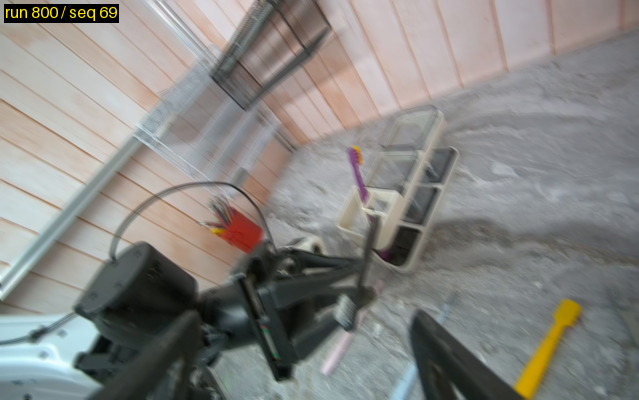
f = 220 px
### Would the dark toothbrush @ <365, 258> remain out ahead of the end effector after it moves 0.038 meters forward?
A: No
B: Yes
B

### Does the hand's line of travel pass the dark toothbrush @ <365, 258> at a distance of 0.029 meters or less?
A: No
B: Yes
A

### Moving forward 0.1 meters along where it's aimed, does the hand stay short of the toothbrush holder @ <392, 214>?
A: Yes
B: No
A

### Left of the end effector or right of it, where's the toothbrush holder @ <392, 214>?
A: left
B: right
B

